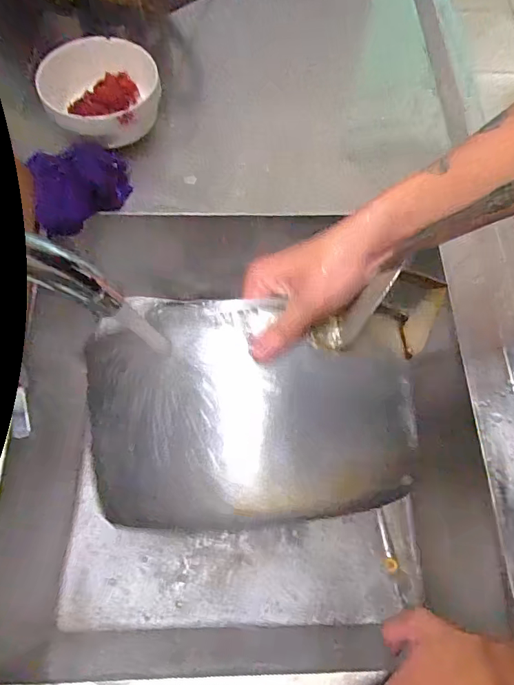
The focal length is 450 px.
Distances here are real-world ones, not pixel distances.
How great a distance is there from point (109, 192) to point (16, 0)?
1.473 ft

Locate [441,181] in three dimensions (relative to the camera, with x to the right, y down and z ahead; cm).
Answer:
(13.2, -11.6, 32.2)

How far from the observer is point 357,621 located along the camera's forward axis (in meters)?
0.61

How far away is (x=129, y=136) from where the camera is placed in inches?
22.12

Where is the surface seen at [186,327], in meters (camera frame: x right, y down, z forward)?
(-0.054, -0.011, 0.342)

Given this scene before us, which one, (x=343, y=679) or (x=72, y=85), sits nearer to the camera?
(x=343, y=679)

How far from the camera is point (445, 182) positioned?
32.2cm

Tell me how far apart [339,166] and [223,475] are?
1086 mm

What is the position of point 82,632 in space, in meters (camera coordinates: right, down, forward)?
(-0.226, 0.375, 0.579)

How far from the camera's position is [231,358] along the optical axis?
33.7cm

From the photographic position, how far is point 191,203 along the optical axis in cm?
59.9

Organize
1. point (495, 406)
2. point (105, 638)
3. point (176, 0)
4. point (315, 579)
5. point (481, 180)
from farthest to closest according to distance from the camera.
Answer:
1. point (176, 0)
2. point (315, 579)
3. point (105, 638)
4. point (495, 406)
5. point (481, 180)

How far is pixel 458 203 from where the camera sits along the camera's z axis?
32.8 centimetres

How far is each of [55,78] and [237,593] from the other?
76.0 cm

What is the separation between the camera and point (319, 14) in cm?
97.2

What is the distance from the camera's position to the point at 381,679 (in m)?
0.39

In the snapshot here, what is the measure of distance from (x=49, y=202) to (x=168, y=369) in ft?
1.13

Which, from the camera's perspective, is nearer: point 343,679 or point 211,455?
point 211,455

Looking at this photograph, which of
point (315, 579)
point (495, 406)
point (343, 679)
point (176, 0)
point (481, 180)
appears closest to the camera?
point (481, 180)

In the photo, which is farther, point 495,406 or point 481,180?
point 495,406

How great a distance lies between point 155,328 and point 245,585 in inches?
18.29

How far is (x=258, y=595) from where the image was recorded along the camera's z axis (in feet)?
2.06
